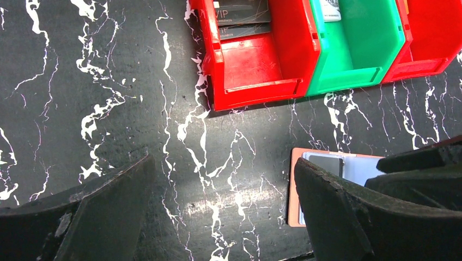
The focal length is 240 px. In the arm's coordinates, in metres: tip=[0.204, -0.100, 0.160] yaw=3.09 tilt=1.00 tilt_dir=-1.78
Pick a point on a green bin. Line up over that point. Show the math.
Green bin: at (363, 39)
Spot straight below the gripper: (195, 159)
Offset right in the image ≈ 0.222 m
Offset up in the image ≈ 0.167 m
Image right, in the arm's axes = (cos(yaw), sin(yaw)) = (cos(3.09), sin(3.09)) = (-0.999, 0.052)
Image up, in the arm's axes = (-sin(yaw), cos(yaw)) = (-0.052, -0.999)
Move = offset right × image right + offset up × image up = 0.222 × (-0.999, 0.052) + 0.167 × (-0.052, -0.999) = (-0.230, -0.155) m
New position = tip + move = (0.204, -0.100) + (-0.230, -0.155) = (-0.026, -0.255) m
Length of the move = √((-0.230)² + (-0.155)²) = 0.277 m
Lined up before the move (within 0.02 m)? 0.277 ≥ 0.02, so no
